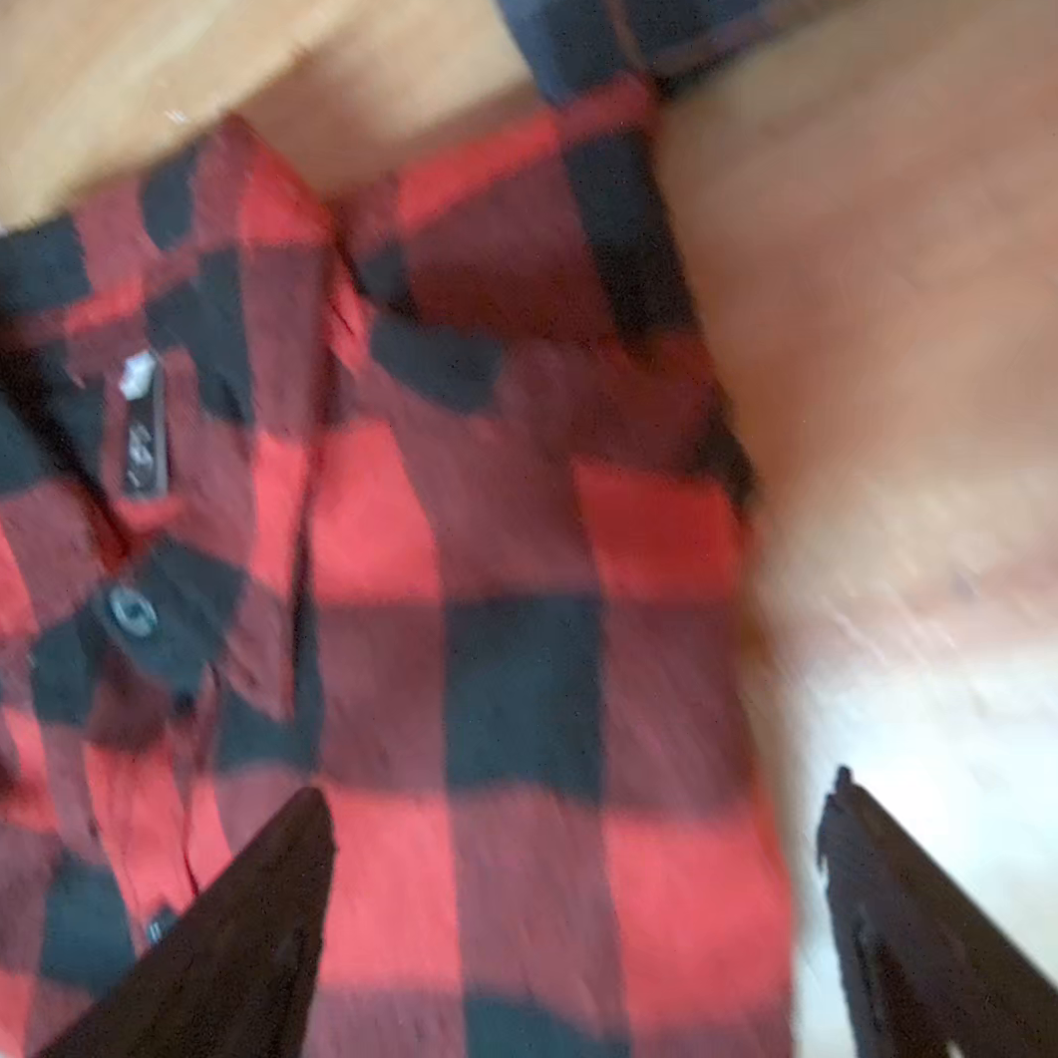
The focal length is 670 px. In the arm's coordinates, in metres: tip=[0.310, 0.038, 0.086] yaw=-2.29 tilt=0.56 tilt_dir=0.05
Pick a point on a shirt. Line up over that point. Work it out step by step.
Shirt: at (308, 507)
Going straight down, the gripper lands at: (649, 742)
Gap right in the image ≈ -0.082 m
Gap up in the image ≈ 0.034 m
Image right, in the arm's axes = (cos(yaw), sin(yaw)) = (cos(-2.29), sin(-2.29)) = (-0.659, -0.752)
Image up, in the arm's axes = (-sin(yaw), cos(yaw)) = (0.752, -0.659)
Move = gap right × image right + gap up × image up = -0.082 × (-0.659, -0.752) + 0.034 × (0.752, -0.659) = (0.080, 0.039) m
New position = tip + move = (0.310, 0.038) + (0.080, 0.039) = (0.390, 0.077) m
Length of the move = √(0.080² + 0.039²) = 0.089 m
Lined up before moving (within 0.02 m)? 0.089 ≥ 0.02, so no
